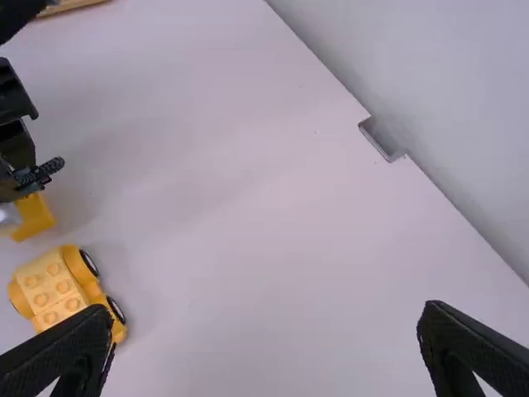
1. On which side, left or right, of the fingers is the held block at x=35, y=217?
left
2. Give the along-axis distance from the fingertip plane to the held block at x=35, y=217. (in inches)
6.8
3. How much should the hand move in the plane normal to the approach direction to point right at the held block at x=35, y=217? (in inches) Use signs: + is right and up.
(-7.9, -2.4)
